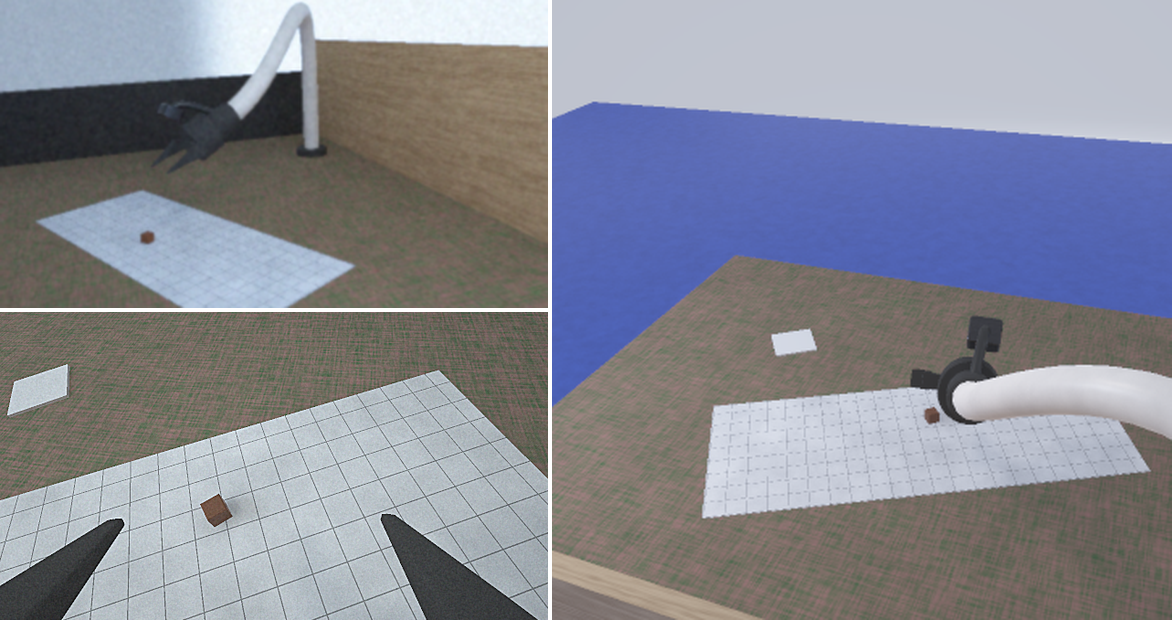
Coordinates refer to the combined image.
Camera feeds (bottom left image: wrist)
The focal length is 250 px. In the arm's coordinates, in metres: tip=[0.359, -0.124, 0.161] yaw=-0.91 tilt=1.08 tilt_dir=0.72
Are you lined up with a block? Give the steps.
Block: pixel (215, 510)
Spot straight below the gripper: (283, 568)
Gap right in the image ≈ -0.053 m
Gap up in the image ≈ 0.044 m
Image right, in the arm's axes = (cos(yaw), sin(yaw)) = (cos(-0.91), sin(-0.91)) = (0.614, -0.790)
Image up, in the arm's axes = (-sin(yaw), cos(yaw)) = (0.790, 0.614)
Move = gap right × image right + gap up × image up = -0.053 × (0.614, -0.790) + 0.044 × (0.790, 0.614) = (0.002, 0.069) m
Goal = tip + move = (0.359, -0.124) + (0.002, 0.069) = (0.361, -0.055) m
Distance to move = √(0.002² + 0.069²) = 0.069 m
Lined up (within 0.02 m)? 0.069 ≥ 0.02, so no
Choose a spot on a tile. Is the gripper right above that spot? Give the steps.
Tile: pixel (39, 390)
Spot straight below the gripper: (283, 568)
Gap right in the image ≈ -0.323 m
Gap up in the image ≈ 0.237 m
Image right, in the arm's axes = (cos(yaw), sin(yaw)) = (cos(-0.91), sin(-0.91)) = (0.614, -0.790)
Image up, in the arm's axes = (-sin(yaw), cos(yaw)) = (0.790, 0.614)
Move = gap right × image right + gap up × image up = -0.323 × (0.614, -0.790) + 0.237 × (0.790, 0.614) = (-0.011, 0.401) m
Goal = tip + move = (0.359, -0.124) + (-0.011, 0.401) = (0.348, 0.277) m
Distance to move = √((-0.011)² + 0.401²) = 0.401 m
Lined up (within 0.02 m)? 0.401 ≥ 0.02, so no
